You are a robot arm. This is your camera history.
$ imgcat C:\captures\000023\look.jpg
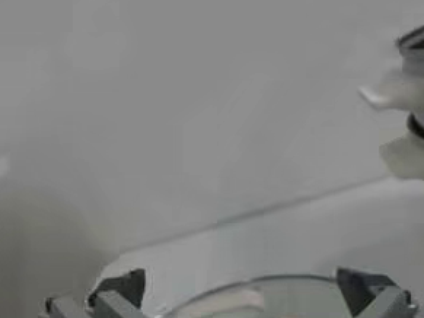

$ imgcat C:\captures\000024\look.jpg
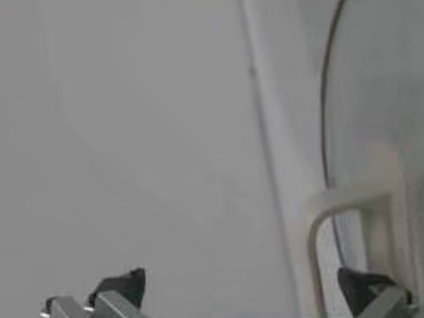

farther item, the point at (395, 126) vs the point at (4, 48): point at (4, 48)
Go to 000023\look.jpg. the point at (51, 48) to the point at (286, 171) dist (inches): 15.4
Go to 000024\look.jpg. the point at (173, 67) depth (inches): 20.5
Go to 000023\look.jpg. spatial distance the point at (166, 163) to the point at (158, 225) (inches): 4.0
